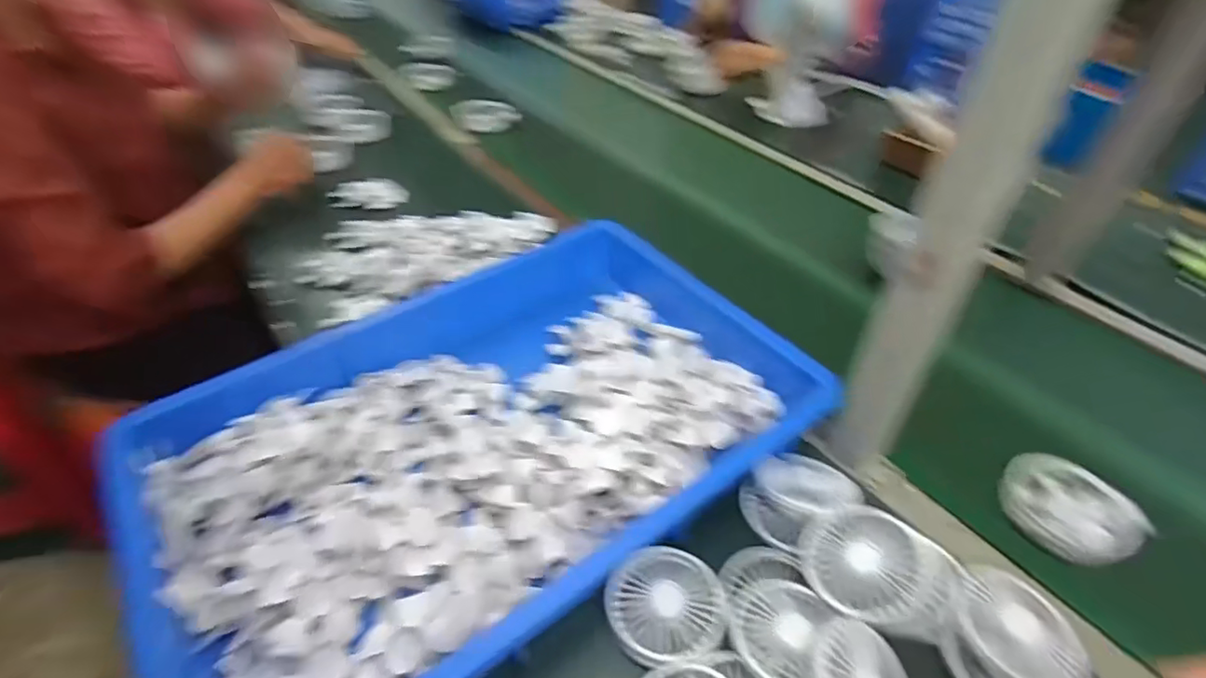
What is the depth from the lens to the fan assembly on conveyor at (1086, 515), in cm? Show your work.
Edges: (1004, 466), (1134, 554)
Physical size across the line of sight ≈ 14.3 cm
Apparent size = √((1134 − 1004)² + (554 − 466)²) = 157 px
Focal length ≈ 580 px
Depth = focal length × physical size ÷ apparent size = 580 × 14.3 ÷ 157 = 52.8 cm
